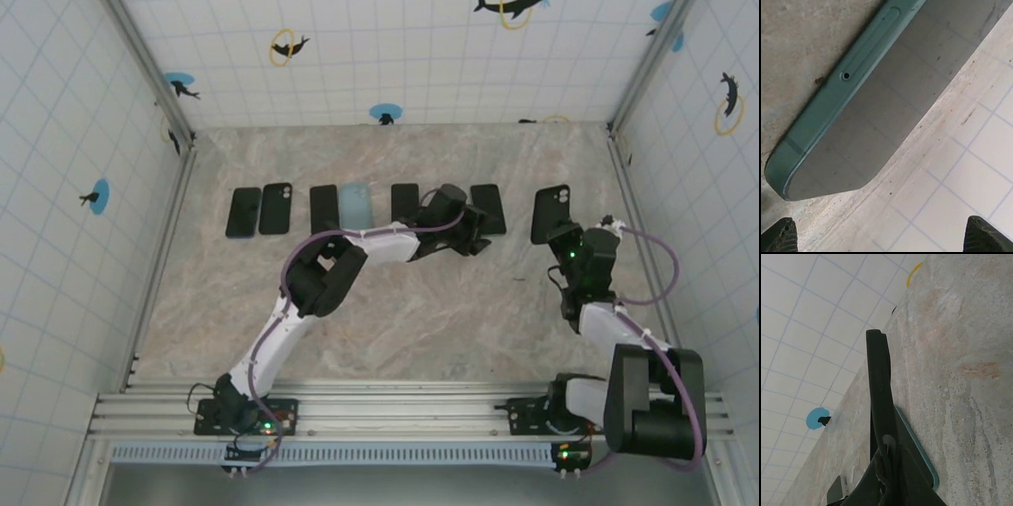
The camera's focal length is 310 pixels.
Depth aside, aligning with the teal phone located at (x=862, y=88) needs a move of 0.5 centimeters to the left and 4.9 centimeters up.
